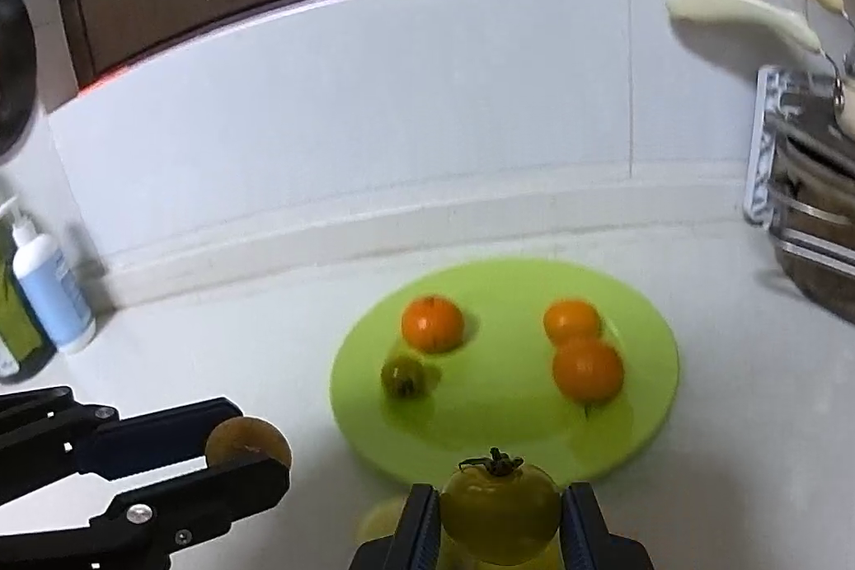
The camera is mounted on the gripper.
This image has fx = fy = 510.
### When the green plate at <493, 421> is the comparison point, does the green persimmon sit farther from the camera or closer to it?
Closer

### Can you tell me if the green persimmon is narrow enough for a gripper that opens to 7 cm? Answer yes or no.
Yes

